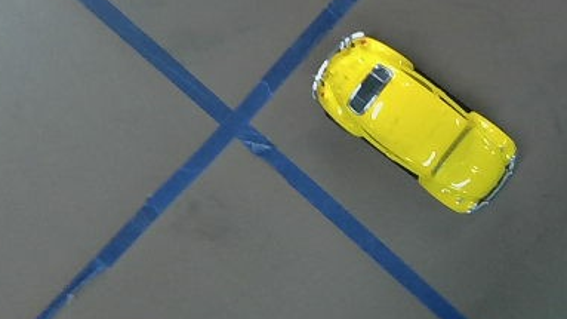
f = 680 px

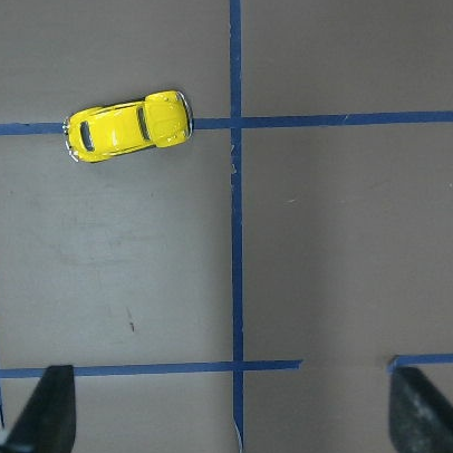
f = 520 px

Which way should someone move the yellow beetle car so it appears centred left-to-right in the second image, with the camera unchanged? right
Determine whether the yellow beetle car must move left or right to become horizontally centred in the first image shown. left
